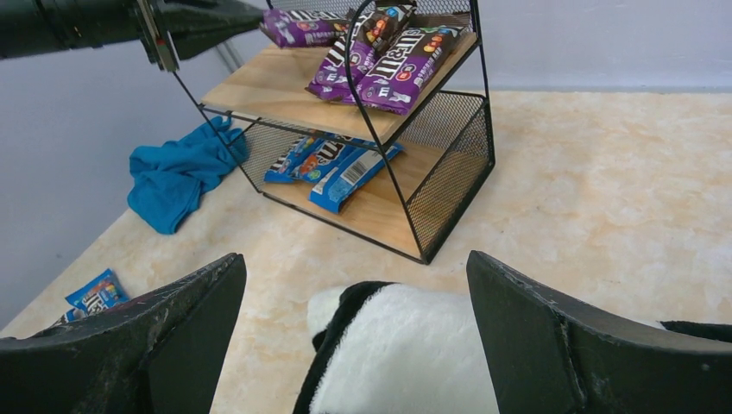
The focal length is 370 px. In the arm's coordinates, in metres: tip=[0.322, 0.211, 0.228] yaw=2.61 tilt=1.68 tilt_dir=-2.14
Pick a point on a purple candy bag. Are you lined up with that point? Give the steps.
Purple candy bag: at (394, 81)
Going straight down, the gripper lands at: (395, 331)
Gap right in the image ~ 0.022 m
Gap up in the image ~ 0.183 m
Image right, in the arm's axes = (cos(yaw), sin(yaw)) = (cos(2.61), sin(2.61)) = (-0.862, 0.507)
Image up, in the arm's axes = (-sin(yaw), cos(yaw)) = (-0.507, -0.862)
Move = gap right * image right + gap up * image up = 0.022 * (-0.862, 0.507) + 0.183 * (-0.507, -0.862) = (-0.112, -0.147) m
New position = tip + move = (0.322, 0.211) + (-0.112, -0.147) = (0.210, 0.064) m
Distance to move = sqrt((-0.112)**2 + (-0.147)**2) = 0.185 m
Lined up (within 0.02 m)? 0.185 >= 0.02, so no
